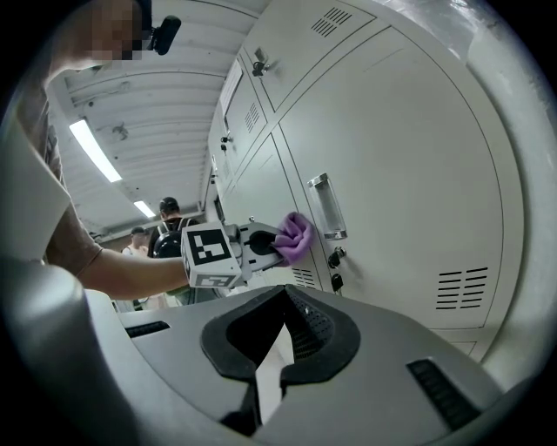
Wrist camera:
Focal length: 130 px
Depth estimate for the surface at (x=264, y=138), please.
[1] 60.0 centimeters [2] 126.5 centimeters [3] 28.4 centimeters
3
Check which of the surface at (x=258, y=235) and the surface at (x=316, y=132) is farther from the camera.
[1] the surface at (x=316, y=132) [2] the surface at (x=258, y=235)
2
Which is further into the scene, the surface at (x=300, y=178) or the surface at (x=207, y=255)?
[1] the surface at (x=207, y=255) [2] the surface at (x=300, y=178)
2
